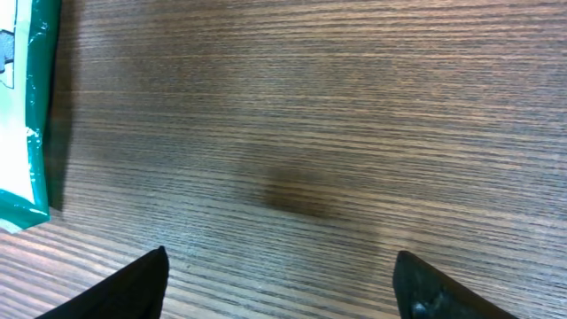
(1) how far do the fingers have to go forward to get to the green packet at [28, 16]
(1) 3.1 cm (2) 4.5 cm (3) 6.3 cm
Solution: 3
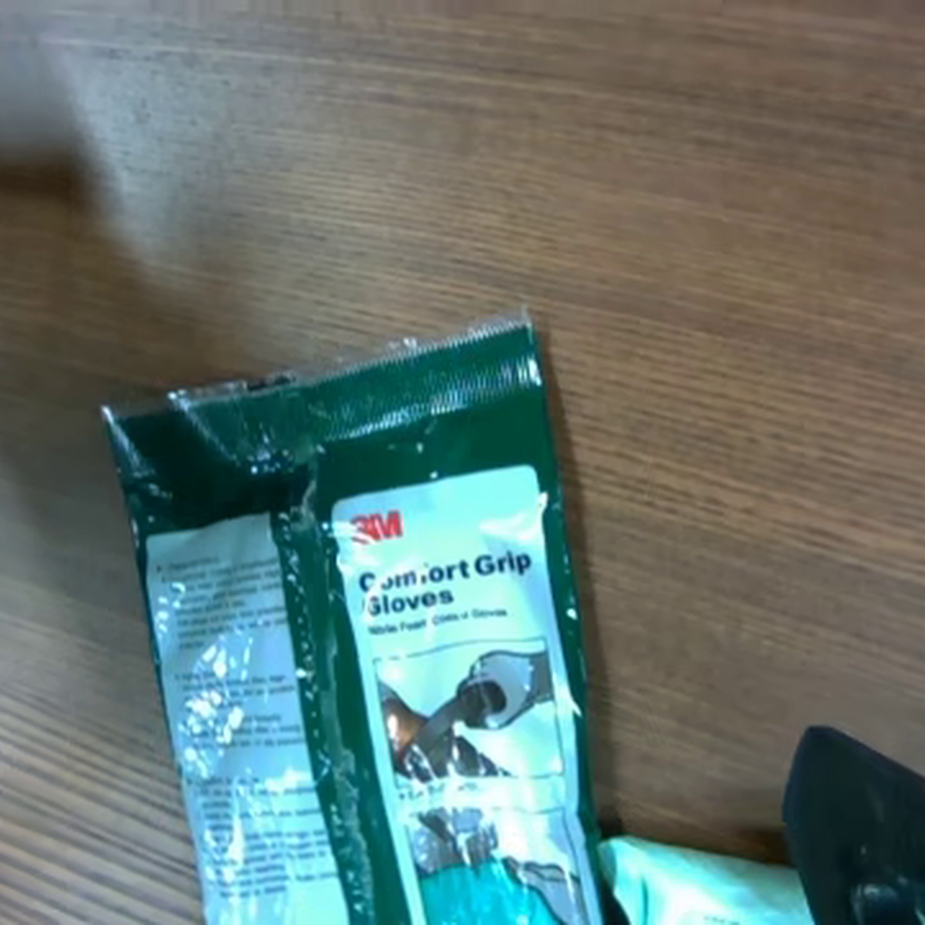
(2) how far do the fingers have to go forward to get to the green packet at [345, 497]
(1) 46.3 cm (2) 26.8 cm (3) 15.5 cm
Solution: 3
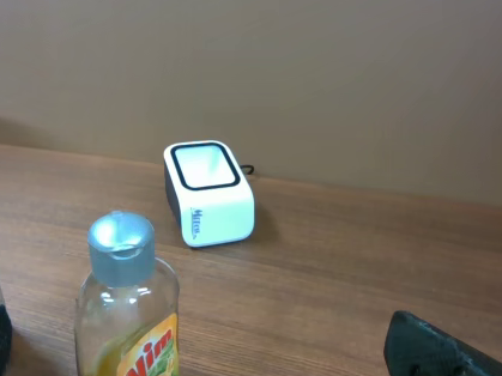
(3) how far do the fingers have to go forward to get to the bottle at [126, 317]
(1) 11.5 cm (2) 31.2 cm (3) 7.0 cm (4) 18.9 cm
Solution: 3
